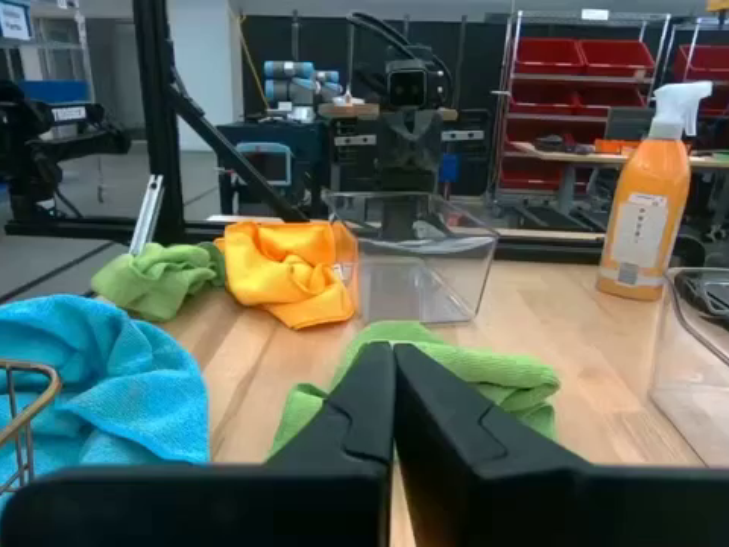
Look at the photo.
depth to pixel (319, 149)	265cm.
depth to pixel (672, 73)	379cm.
depth to pixel (23, 284)	263cm.
depth to pixel (637, 81)	365cm.
depth to pixel (87, 32)	396cm.
depth to pixel (386, 275)	49cm.
